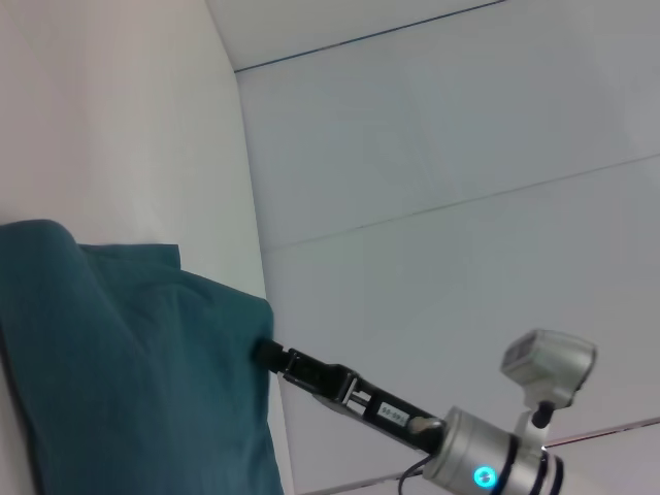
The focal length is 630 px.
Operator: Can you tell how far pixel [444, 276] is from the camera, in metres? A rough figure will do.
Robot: Depth: 0.91 m.
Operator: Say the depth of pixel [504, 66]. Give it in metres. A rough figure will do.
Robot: Maybe 1.04 m.
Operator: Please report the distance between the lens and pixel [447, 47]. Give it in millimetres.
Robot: Depth: 1089 mm.
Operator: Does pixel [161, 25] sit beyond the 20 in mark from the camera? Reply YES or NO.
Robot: YES
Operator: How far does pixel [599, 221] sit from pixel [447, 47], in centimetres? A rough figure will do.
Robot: Somewhere around 41 cm.
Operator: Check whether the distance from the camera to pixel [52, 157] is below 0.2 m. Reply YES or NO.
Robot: NO
